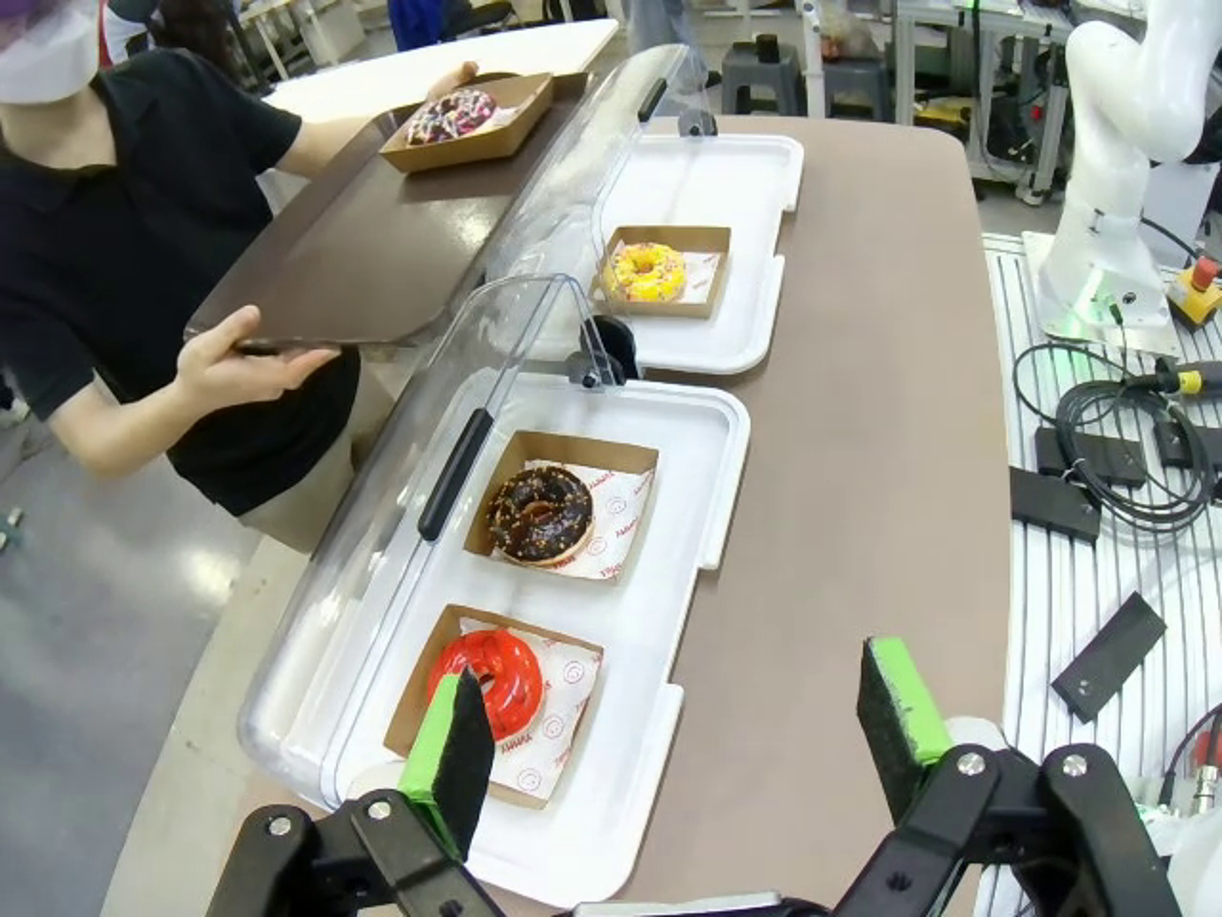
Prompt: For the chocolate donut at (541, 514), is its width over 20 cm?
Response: Nope.

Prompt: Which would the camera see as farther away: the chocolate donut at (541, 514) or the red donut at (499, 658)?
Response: The chocolate donut.

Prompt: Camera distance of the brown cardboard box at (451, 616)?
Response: 54.6 cm.

